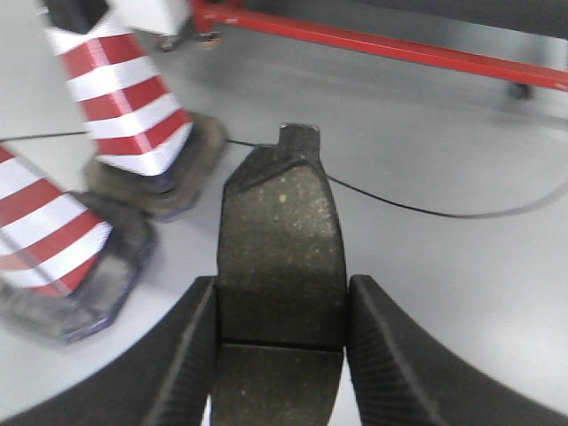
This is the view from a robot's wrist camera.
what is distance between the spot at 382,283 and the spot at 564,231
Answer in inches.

16.4 inches

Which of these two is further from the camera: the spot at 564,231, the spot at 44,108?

The spot at 44,108

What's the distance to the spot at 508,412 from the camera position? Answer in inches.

2.4 inches

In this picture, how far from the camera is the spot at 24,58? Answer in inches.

68.2 inches

